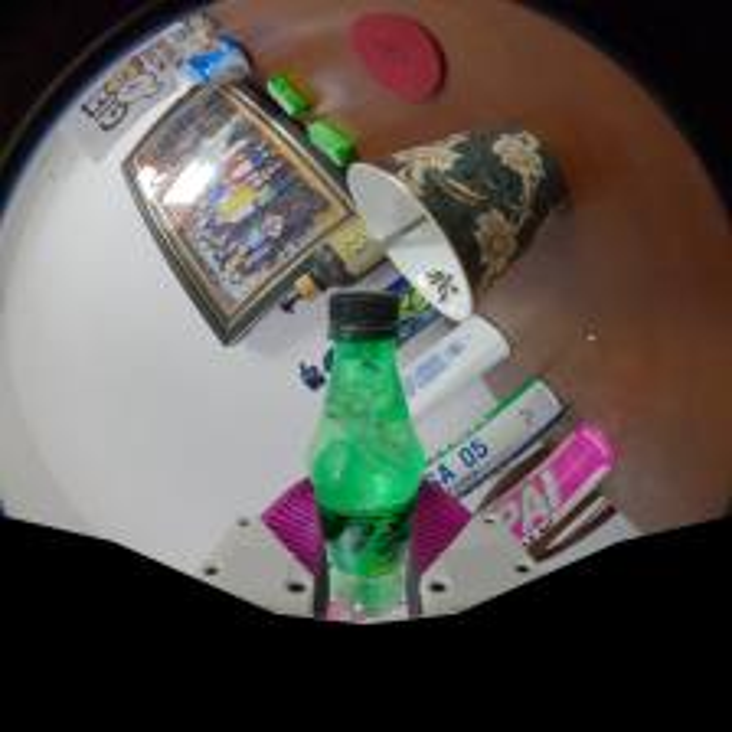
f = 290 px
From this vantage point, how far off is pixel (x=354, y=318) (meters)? Approximately 0.093 m.
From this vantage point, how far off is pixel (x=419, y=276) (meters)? Approximately 0.172 m.
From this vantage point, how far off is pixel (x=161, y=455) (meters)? Approximately 0.576 m.
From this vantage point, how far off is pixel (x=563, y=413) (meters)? Approximately 0.282 m.
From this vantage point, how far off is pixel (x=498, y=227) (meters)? Approximately 0.097 m.
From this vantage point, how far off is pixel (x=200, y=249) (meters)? Approximately 0.439 m.
